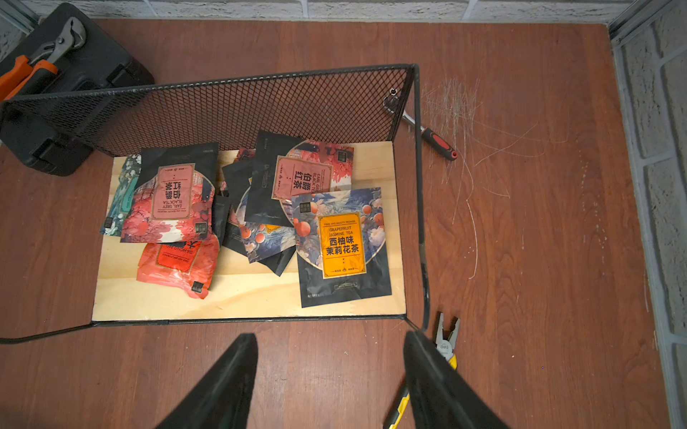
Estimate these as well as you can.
Is a ratchet visible? True or false?
true

Any orange label in view? True or false?
true

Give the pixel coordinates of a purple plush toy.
The camera can't see the purple plush toy from here.

